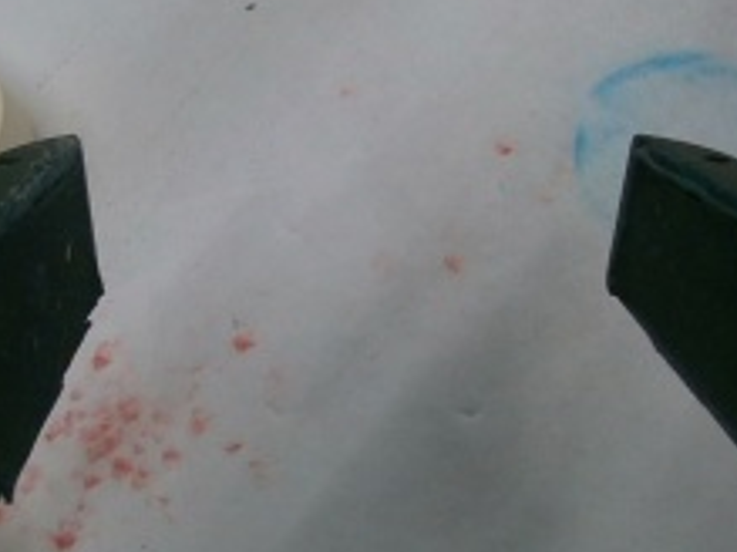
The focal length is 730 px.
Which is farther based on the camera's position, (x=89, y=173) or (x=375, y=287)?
(x=89, y=173)

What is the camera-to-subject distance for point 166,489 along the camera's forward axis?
142 mm

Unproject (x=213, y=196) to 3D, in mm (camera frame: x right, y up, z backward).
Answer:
(-37, 19, -170)

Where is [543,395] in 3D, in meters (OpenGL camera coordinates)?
(0.031, -0.021, -0.136)

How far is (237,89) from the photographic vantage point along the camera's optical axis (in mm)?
183

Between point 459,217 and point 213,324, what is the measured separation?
0.057 metres

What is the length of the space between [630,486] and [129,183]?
128 millimetres

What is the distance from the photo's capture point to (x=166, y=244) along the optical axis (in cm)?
16.7

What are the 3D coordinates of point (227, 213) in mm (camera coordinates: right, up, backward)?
(-33, 14, -167)

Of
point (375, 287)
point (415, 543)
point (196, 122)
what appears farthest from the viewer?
point (196, 122)

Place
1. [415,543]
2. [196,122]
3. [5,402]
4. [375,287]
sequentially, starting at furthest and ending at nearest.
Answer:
1. [196,122]
2. [375,287]
3. [415,543]
4. [5,402]

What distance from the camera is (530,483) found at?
130 millimetres

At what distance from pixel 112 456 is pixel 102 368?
20 mm

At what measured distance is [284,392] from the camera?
14.6cm

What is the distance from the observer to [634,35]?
0.164 meters

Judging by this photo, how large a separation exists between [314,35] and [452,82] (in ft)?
0.133

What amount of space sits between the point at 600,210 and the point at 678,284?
57mm

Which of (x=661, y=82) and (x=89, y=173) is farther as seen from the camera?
(x=89, y=173)

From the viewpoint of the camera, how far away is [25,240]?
8.4 cm

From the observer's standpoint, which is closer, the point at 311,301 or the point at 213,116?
the point at 311,301

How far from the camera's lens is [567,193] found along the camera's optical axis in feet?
0.497

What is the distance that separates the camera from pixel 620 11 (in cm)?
16.8
